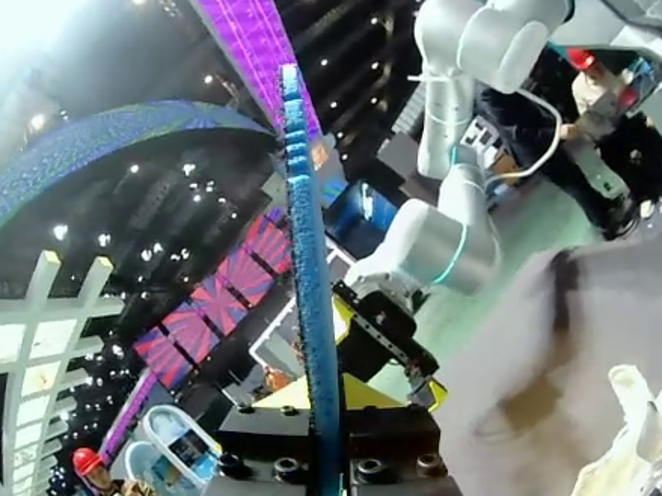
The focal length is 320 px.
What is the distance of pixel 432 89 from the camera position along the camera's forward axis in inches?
17.94

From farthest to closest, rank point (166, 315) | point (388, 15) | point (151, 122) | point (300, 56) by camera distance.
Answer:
point (166, 315) > point (388, 15) > point (300, 56) > point (151, 122)

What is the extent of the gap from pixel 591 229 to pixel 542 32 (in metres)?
2.257

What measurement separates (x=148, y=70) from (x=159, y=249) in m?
3.372

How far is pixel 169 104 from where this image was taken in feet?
12.854

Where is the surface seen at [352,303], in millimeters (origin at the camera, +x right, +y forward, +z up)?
(20, 305, -54)

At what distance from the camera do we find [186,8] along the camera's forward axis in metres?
3.081

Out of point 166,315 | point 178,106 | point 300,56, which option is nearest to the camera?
point 178,106

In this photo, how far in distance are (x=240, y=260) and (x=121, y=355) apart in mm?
3900

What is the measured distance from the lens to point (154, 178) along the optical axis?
14.897ft

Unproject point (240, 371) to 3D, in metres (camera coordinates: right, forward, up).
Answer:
(-1.921, 6.163, -2.569)

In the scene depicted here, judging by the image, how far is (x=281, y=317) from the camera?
632.4 centimetres

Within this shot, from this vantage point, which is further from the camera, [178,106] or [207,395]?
[207,395]

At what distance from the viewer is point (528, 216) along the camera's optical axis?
136.41 inches

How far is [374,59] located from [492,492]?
7.502 meters

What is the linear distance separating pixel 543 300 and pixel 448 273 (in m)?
0.409

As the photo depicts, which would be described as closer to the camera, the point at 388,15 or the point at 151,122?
the point at 151,122

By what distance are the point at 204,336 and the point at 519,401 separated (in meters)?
6.861

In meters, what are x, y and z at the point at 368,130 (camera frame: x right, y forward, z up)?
(0.857, 7.091, 2.757)

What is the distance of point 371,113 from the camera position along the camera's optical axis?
7178mm

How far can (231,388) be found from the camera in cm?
606.1

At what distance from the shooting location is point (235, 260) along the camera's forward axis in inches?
265.99

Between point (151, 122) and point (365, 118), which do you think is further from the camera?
point (365, 118)
